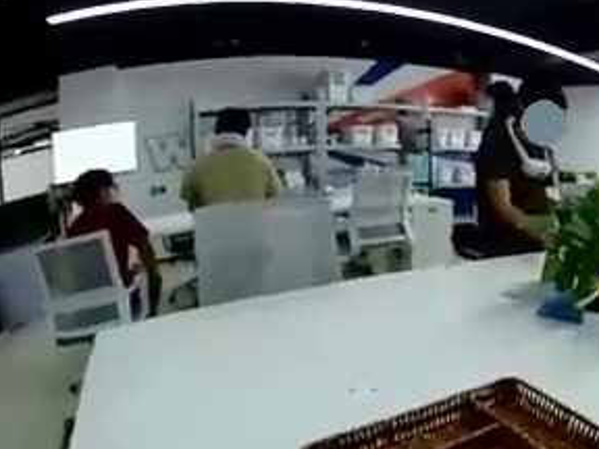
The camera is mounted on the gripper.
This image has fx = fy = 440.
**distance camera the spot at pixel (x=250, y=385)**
Depth: 73 cm.

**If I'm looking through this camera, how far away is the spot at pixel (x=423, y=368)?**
I'd estimate 73 cm.

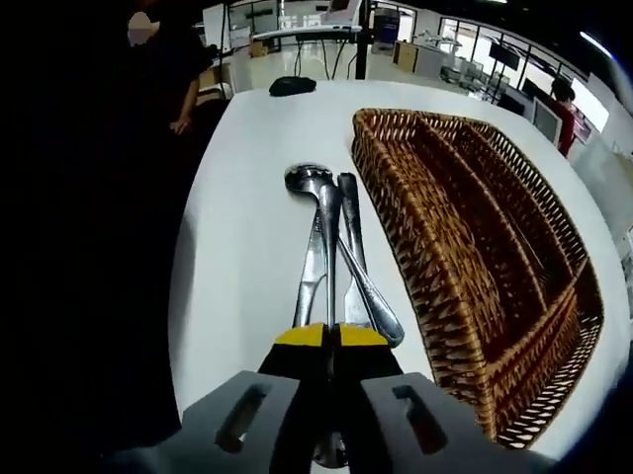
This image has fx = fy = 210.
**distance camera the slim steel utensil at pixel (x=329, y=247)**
Depth: 16 cm.

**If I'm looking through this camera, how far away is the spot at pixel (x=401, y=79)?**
I'd estimate 295 cm.

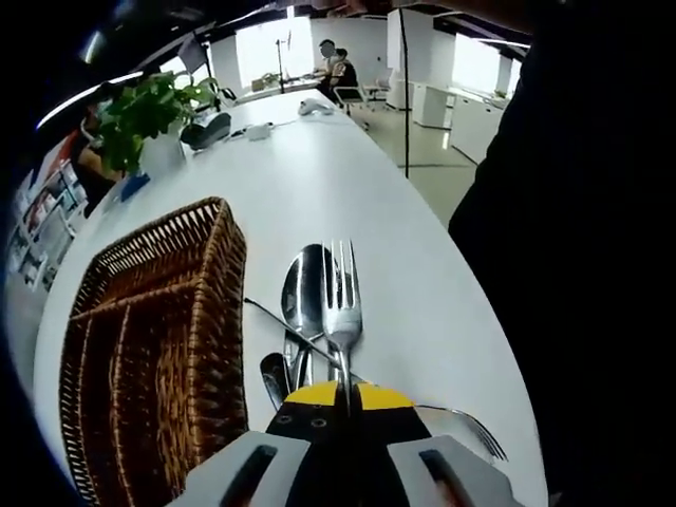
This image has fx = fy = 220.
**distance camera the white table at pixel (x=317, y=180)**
Depth: 28 cm.

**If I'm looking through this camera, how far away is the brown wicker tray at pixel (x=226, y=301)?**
I'd estimate 14 cm.

